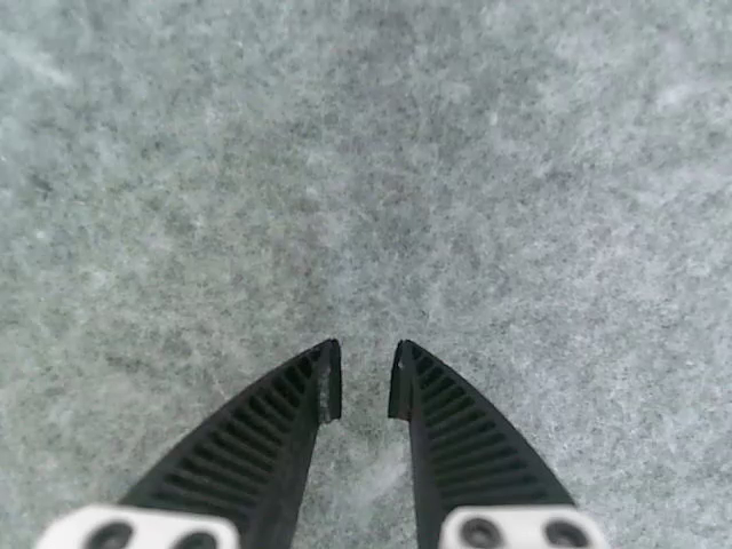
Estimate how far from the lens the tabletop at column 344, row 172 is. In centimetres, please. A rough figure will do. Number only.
12

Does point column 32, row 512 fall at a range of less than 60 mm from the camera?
no

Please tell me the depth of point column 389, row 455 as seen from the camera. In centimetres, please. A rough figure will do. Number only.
13

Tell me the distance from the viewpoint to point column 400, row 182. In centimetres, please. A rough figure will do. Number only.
13

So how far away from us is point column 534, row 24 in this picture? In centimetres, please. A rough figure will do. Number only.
12

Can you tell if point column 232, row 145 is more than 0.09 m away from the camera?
yes

